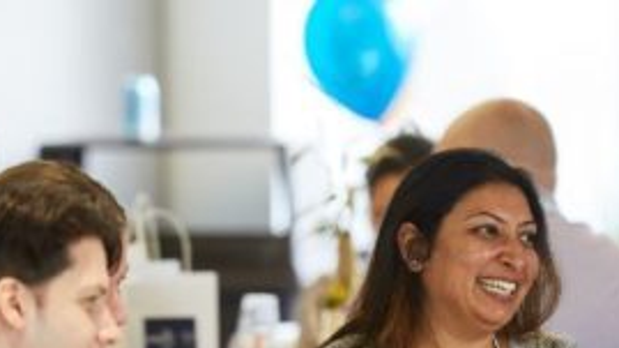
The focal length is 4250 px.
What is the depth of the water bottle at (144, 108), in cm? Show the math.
Edge pixels: (141, 73), (143, 141)
Real size ≈ 27.8 cm
Size in pixels = √((143 − 141)² + (141 − 73)²) = 68 px
Depth = focal length × real size ÷ size in pixels = 4250 × 27.8 ÷ 68 = 1737.5 cm
